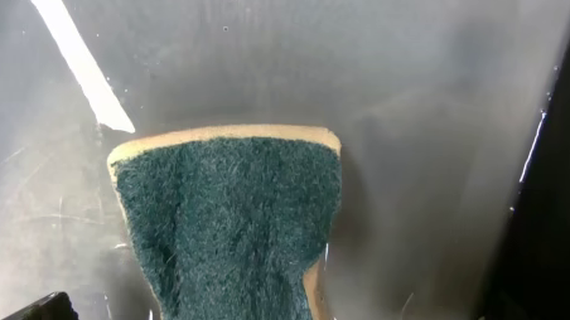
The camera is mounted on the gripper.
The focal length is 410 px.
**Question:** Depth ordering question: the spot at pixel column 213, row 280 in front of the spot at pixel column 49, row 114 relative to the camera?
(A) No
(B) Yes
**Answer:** (B) Yes

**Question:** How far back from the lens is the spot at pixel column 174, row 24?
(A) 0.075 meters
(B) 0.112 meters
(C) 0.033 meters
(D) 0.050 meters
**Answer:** (B) 0.112 meters

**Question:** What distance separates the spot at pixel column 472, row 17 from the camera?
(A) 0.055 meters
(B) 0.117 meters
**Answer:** (B) 0.117 meters

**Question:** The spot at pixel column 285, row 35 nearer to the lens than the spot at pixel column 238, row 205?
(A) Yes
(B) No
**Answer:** (B) No

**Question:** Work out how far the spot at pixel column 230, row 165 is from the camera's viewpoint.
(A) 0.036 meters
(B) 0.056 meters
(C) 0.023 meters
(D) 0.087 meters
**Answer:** (D) 0.087 meters

